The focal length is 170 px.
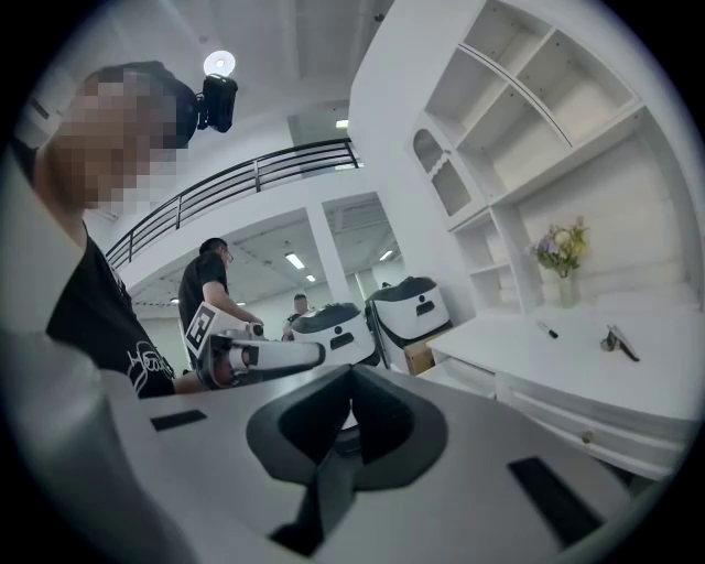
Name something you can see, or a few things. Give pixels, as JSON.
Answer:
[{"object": "marker", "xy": [548, 331]}]

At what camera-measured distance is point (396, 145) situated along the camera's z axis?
134.1cm

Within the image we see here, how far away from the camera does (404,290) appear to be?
1184 millimetres

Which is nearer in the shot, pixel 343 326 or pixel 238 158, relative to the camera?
pixel 343 326

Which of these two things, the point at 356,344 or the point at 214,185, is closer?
the point at 356,344

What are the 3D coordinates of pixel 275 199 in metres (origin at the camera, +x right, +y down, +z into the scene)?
(-0.996, -1.066, 1.877)

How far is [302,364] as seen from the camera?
0.516ft

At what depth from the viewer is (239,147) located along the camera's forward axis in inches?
87.91

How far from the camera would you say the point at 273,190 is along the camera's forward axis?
188.7 cm

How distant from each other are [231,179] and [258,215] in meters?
1.13

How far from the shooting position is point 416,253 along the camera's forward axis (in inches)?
66.58

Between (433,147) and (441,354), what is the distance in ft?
3.55

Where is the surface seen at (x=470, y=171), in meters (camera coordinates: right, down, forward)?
(0.524, -0.502, 0.568)

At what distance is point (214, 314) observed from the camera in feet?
0.56

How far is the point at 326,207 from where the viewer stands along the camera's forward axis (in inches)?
83.70

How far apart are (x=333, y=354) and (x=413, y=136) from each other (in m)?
1.45

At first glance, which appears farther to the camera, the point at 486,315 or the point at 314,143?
the point at 314,143

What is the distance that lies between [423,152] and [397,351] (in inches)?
52.85
